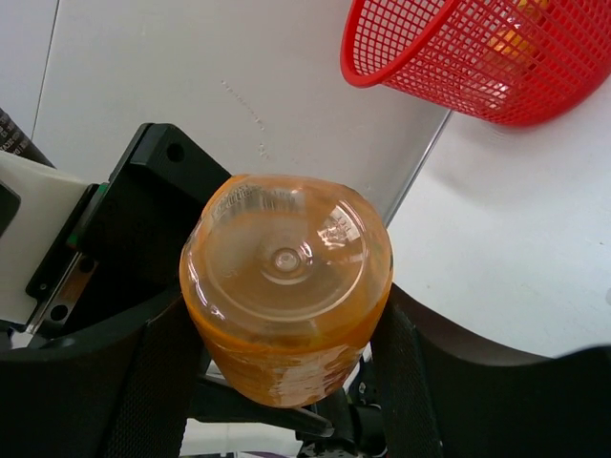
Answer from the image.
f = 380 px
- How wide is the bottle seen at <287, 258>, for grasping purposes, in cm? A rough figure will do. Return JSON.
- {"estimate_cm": 6}
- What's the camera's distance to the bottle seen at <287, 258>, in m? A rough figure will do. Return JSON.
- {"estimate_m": 0.11}
